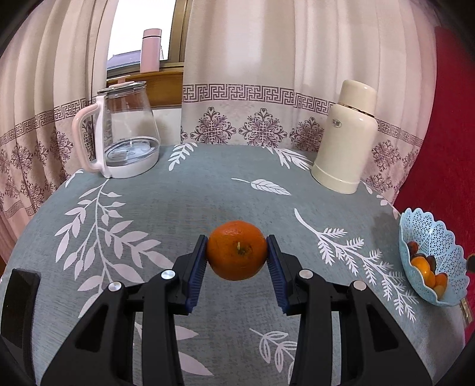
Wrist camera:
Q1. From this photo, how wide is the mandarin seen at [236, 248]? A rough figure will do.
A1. 0.04 meters

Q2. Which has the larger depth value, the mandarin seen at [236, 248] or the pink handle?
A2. the pink handle

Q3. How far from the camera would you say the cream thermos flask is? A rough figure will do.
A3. 0.30 meters

